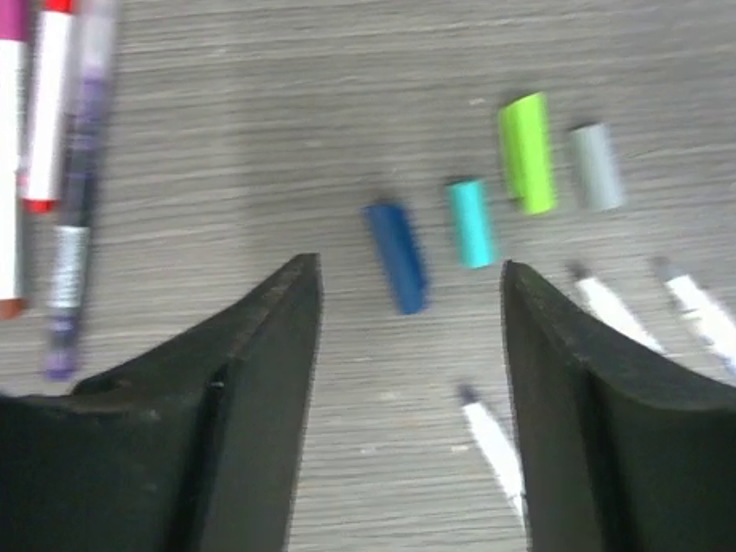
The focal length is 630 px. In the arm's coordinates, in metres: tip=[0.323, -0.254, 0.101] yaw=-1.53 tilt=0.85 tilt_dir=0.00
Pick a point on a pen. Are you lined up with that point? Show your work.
Pen: at (100, 10)
Spot straight below the gripper: (399, 242)
Offset right in the picture ≈ -0.107 m
Offset up in the picture ≈ 0.080 m
Picture right, in the arm's axes = (cos(yaw), sin(yaw)) = (cos(-1.53), sin(-1.53)) = (0.041, -0.999)
Picture up, in the arm's axes = (-sin(yaw), cos(yaw)) = (0.999, 0.041)
Move = offset right · picture right + offset up · picture up = -0.107 · (0.041, -0.999) + 0.080 · (0.999, 0.041) = (0.076, 0.110) m
Target = tip + move = (0.323, -0.254) + (0.076, 0.110) = (0.399, -0.144) m
Length of the move = √(0.076² + 0.110²) = 0.134 m
Lined up (within 0.02 m)? 0.134 ≥ 0.02, so no
